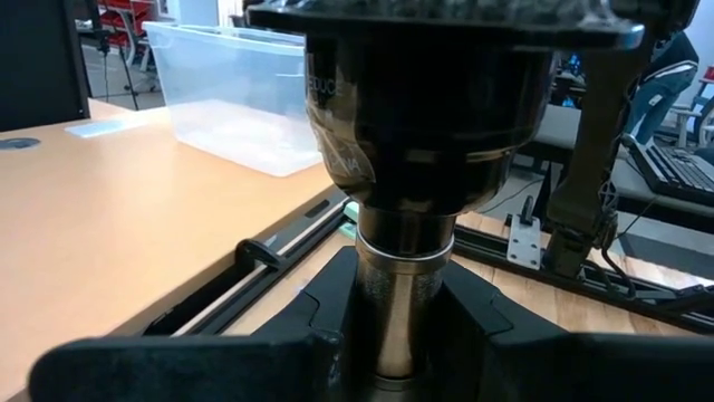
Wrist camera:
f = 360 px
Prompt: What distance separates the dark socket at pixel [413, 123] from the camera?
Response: 5.9 centimeters.

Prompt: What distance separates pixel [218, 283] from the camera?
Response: 38.8 centimeters.

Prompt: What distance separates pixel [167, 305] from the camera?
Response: 33.5 centimeters.

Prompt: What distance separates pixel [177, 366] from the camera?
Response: 3.5 centimeters.

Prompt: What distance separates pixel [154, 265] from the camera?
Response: 36.6 centimeters.

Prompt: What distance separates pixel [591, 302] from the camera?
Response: 46.4 centimeters.

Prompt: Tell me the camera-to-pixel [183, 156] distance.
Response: Roughly 60.5 centimeters from the viewpoint.

